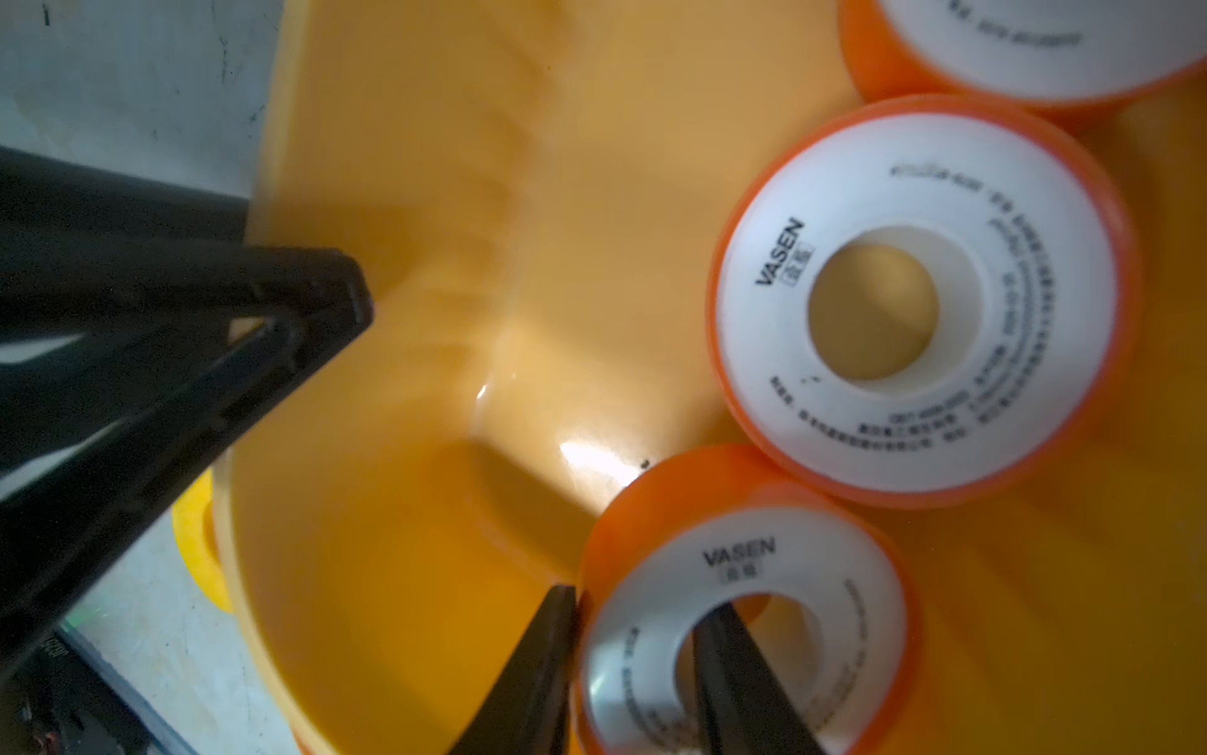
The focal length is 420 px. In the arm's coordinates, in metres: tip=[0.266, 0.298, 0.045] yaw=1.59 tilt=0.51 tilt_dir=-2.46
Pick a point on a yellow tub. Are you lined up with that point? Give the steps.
Yellow tub: pixel (525, 153)
Going straight down, the gripper lands at: (622, 609)
Error right in the image ≈ -0.037 m
Error up in the image ≈ 0.105 m
Image right, in the arm's axes = (cos(yaw), sin(yaw)) = (cos(1.59), sin(1.59)) = (-0.019, 1.000)
Image up, in the arm's axes = (-sin(yaw), cos(yaw)) = (-1.000, -0.019)
Move = error right · image right + error up · image up = -0.037 · (-0.019, 1.000) + 0.105 · (-1.000, -0.019) = (-0.104, -0.039) m
New position = tip + move = (0.266, 0.298) + (-0.104, -0.039) = (0.162, 0.259) m
Distance to move = √((-0.104)² + (-0.039)²) = 0.111 m
Lined up (within 0.02 m)? 0.111 ≥ 0.02, so no
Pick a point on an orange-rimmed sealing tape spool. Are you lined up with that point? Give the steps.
Orange-rimmed sealing tape spool: pixel (945, 177)
Going straight down, the gripper lands at: (622, 609)
Error right in the image ≈ 0.058 m
Error up in the image ≈ 0.084 m
Image right, in the arm's axes = (cos(yaw), sin(yaw)) = (cos(1.59), sin(1.59)) = (-0.019, 1.000)
Image up, in the arm's axes = (-sin(yaw), cos(yaw)) = (-1.000, -0.019)
Move = error right · image right + error up · image up = 0.058 · (-0.019, 1.000) + 0.084 · (-1.000, -0.019) = (-0.085, 0.056) m
New position = tip + move = (0.266, 0.298) + (-0.085, 0.056) = (0.181, 0.354) m
Distance to move = √((-0.085)² + 0.056²) = 0.102 m
Lined up (within 0.02 m)? 0.102 ≥ 0.02, so no
